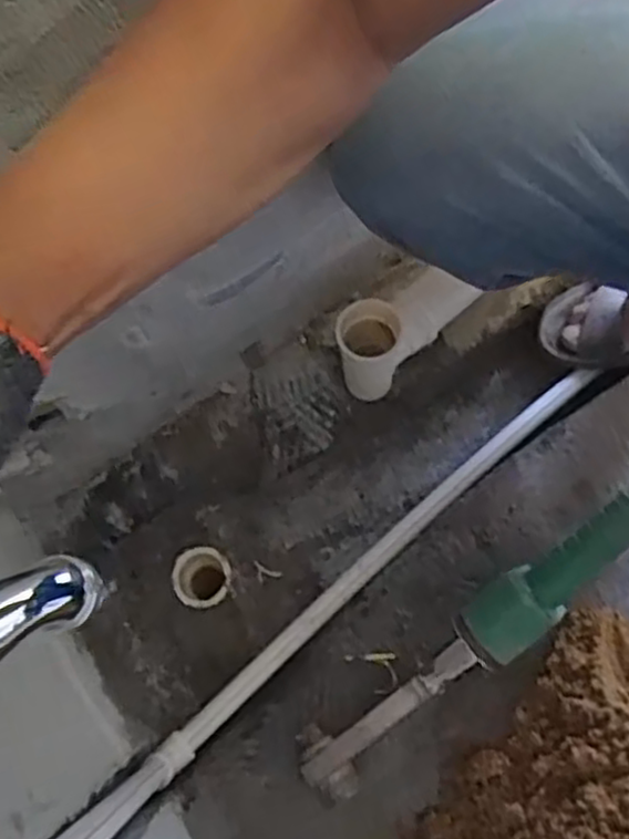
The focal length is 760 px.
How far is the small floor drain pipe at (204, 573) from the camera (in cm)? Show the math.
Opposite edges: (200, 545), (200, 609)
Real size ≈ 6.2 cm
Size in the image = 609 − 545 = 64 px
Distance = focal length × real size / size in the image = 760 × 6.2 / 64 = 73.6 cm
